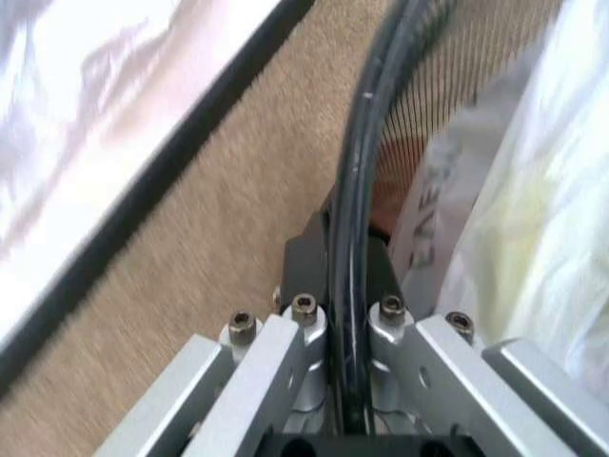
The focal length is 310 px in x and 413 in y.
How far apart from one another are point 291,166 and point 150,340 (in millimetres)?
228

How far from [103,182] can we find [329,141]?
26.3 cm

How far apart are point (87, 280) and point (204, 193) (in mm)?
143

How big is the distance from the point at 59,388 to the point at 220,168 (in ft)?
0.823

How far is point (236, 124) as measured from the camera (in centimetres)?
40.5

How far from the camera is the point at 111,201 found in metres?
0.303

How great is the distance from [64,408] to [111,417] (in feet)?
0.161

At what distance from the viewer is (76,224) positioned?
0.280 metres

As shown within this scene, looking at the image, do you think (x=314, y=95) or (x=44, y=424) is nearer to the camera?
(x=44, y=424)

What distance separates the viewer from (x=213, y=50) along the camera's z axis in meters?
0.322

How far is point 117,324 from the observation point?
34.6 cm

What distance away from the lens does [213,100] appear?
0.362 metres

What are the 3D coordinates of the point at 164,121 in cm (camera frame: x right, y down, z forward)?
(-14.2, -8.5, 31.3)

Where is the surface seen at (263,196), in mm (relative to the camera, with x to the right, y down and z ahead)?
(-50, -34, 392)

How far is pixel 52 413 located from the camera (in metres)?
0.322

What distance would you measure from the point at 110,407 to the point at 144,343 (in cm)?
5.8

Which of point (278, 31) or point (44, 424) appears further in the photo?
point (278, 31)

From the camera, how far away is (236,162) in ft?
1.302

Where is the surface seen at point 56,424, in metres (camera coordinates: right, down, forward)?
(-0.258, 0.150, 0.320)

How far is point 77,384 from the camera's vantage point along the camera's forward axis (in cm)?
33.0

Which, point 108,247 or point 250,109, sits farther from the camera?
point 250,109
